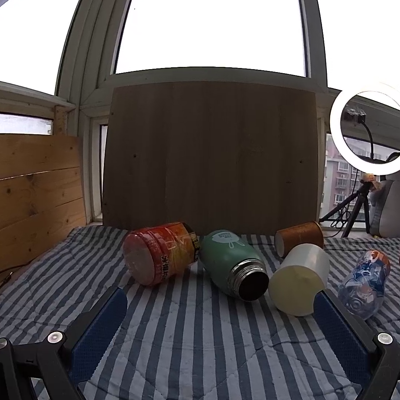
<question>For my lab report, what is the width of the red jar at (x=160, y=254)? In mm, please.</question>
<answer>About 78mm.</answer>
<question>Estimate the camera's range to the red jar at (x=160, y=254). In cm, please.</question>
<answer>About 29.9cm.</answer>
